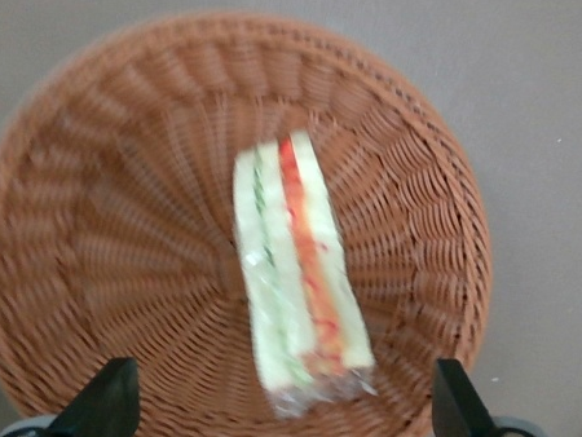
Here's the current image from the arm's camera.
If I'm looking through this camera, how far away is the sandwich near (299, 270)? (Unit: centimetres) 23.6
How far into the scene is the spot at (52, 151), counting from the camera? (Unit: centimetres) 29.1
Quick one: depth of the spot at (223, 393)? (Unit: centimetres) 34.1
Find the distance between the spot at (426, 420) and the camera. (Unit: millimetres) 292
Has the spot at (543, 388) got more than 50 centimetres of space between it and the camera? no
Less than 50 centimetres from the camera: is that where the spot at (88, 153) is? yes
